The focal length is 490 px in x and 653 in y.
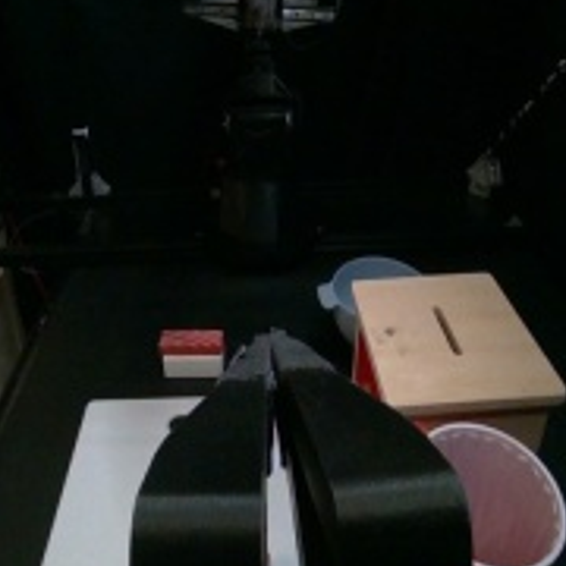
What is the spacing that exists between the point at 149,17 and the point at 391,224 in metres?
0.50

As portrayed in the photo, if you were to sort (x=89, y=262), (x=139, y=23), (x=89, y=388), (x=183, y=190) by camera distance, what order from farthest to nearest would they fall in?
(x=183, y=190) > (x=139, y=23) > (x=89, y=262) > (x=89, y=388)

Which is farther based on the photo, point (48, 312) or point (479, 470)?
point (48, 312)

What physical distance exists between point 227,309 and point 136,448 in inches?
8.58

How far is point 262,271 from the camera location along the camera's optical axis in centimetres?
74.6

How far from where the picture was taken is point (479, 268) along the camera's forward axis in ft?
2.56

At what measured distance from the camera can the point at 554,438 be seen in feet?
1.75

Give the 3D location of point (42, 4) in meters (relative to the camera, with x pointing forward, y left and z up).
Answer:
(0.822, 0.413, 0.358)

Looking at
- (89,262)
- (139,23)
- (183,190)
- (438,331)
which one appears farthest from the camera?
(183,190)

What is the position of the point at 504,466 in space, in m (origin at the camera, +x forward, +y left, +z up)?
(0.387, -0.171, -0.107)

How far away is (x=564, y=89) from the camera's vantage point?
77.3cm

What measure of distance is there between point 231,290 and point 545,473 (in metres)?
0.45

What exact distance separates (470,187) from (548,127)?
18.7cm

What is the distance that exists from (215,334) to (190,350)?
0.03m

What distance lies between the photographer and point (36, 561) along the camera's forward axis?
40.5cm

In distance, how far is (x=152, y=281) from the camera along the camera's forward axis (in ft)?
2.38

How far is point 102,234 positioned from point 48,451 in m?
0.39

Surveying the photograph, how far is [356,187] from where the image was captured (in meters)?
0.97

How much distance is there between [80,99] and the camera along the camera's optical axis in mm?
886

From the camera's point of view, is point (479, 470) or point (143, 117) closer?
point (479, 470)

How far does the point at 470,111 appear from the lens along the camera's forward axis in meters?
0.95

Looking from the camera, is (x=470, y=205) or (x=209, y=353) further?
(x=470, y=205)

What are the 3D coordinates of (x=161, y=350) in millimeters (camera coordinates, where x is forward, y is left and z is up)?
(574, 144, -60)
